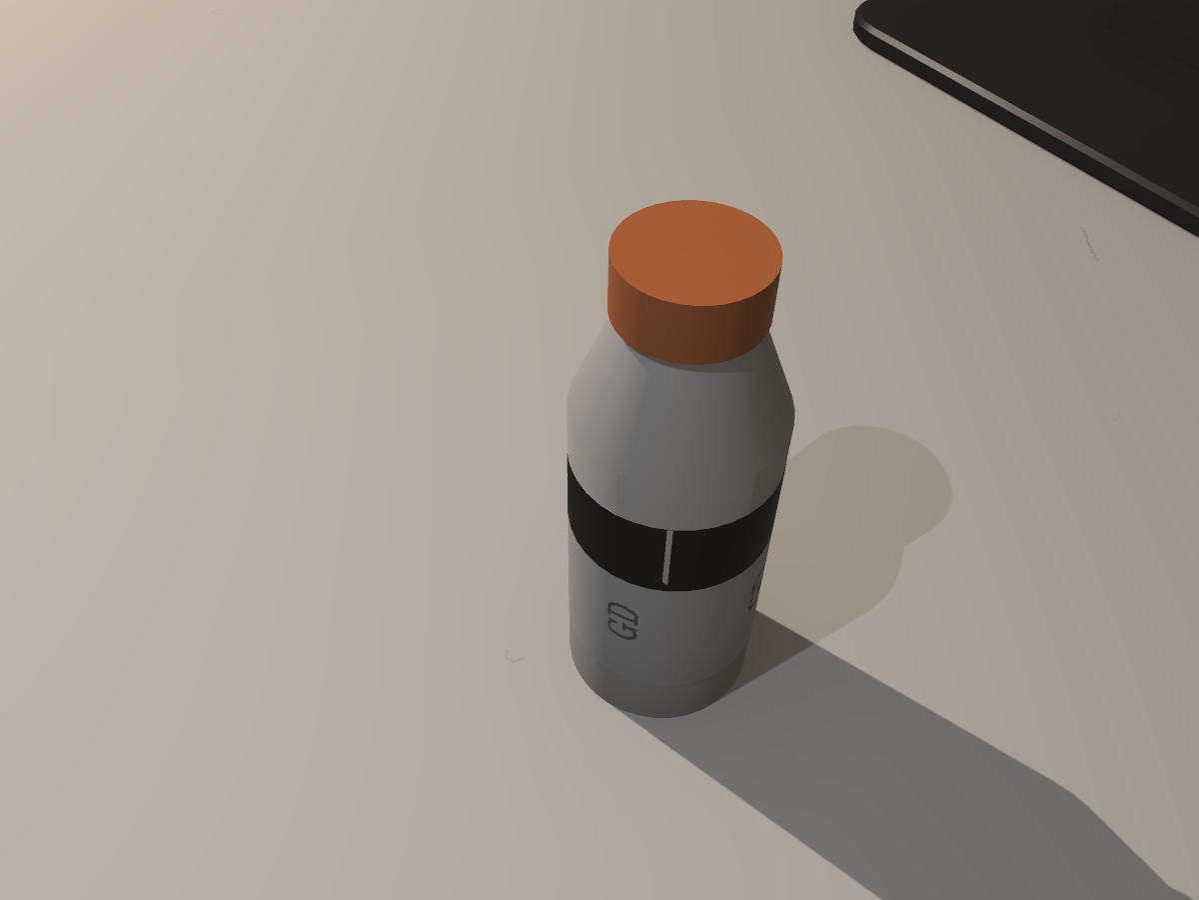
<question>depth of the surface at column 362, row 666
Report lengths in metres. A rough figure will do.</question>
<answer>0.27</answer>
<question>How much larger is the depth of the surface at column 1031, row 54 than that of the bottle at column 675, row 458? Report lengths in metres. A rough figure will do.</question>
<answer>0.27</answer>
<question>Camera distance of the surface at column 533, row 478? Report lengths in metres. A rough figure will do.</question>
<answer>0.31</answer>
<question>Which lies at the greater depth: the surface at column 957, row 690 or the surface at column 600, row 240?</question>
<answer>surface at column 600, row 240</answer>
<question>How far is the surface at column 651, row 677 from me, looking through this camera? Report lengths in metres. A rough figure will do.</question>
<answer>0.25</answer>
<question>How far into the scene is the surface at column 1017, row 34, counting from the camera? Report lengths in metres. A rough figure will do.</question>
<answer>0.48</answer>
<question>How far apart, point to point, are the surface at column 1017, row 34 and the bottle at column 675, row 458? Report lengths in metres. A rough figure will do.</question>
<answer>0.38</answer>
